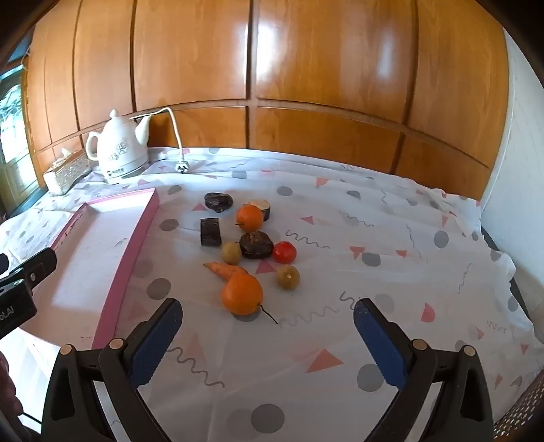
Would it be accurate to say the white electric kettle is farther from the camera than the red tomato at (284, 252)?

yes

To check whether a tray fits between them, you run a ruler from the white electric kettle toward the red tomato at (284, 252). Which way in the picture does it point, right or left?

right

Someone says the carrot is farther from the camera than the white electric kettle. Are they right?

no

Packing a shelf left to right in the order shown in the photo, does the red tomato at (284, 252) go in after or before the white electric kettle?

after

